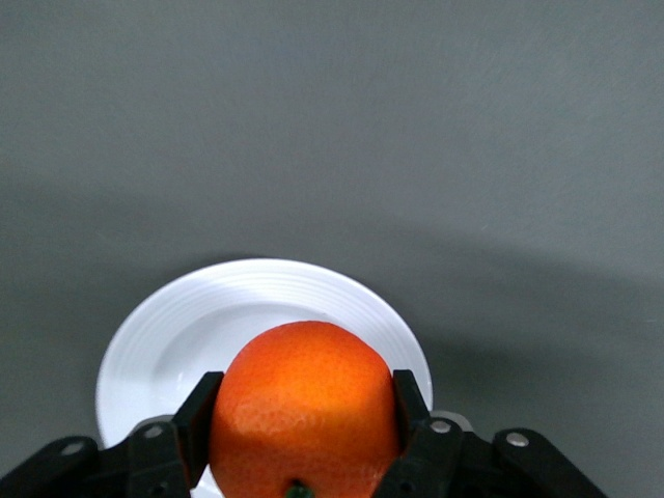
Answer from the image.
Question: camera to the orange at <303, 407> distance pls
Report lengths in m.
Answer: about 0.120 m

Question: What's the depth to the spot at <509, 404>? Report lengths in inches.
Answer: about 12.5 in

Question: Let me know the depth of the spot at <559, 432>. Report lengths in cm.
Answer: about 32.8 cm

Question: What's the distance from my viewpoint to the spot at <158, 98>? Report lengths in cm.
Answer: about 23.7 cm

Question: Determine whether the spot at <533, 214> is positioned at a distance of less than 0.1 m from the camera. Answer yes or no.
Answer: no

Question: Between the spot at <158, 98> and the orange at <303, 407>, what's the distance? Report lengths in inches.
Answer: about 8.0 in

